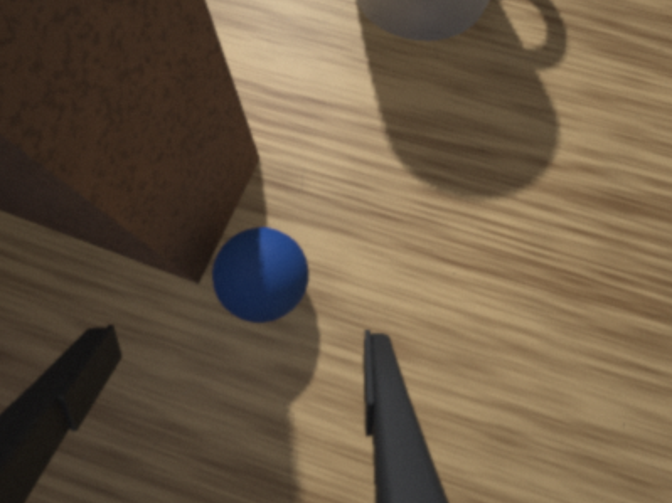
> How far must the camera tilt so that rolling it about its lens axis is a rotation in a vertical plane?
73 degrees
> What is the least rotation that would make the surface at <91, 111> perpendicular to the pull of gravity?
90 degrees
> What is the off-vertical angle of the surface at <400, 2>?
4 degrees
